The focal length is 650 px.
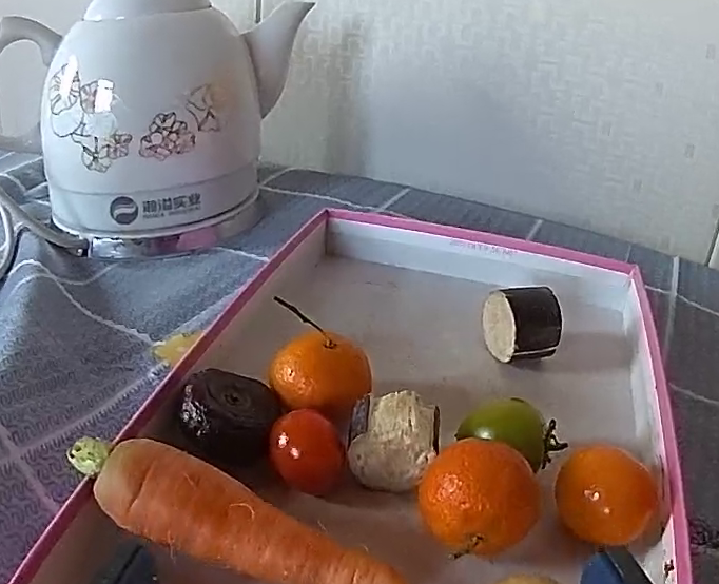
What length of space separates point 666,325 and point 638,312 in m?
0.052

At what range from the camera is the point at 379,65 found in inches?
19.29

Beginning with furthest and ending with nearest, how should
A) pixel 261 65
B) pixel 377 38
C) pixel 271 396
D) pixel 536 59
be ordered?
pixel 377 38, pixel 536 59, pixel 261 65, pixel 271 396

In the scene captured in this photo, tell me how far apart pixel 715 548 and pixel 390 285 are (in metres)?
0.222

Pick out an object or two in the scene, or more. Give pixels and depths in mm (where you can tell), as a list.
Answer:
- white flowered kettle (148, 124): 352 mm
- carrot (248, 530): 177 mm
- red tomato (308, 448): 214 mm
- pink-rimmed white tray (651, 377): 262 mm
- green tomato (506, 430)
- dark-skinned cut chunk (524, 325): 286 mm

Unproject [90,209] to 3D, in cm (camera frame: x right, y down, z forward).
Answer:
(-16.5, -5.4, 37.5)

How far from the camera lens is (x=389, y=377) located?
0.289 metres

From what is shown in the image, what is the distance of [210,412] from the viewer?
8.57 inches

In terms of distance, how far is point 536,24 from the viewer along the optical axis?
0.426 meters

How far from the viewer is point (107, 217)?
0.376 meters

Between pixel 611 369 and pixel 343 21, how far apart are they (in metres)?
0.341

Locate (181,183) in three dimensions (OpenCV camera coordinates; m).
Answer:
(-0.106, -0.066, 0.377)

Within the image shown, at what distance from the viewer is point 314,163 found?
55.2cm

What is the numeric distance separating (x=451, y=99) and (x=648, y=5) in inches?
6.53

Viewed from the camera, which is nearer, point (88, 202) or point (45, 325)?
point (45, 325)

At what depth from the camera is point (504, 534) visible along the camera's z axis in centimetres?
18.6

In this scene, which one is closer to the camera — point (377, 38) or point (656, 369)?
point (656, 369)

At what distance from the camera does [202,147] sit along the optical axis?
0.374 m
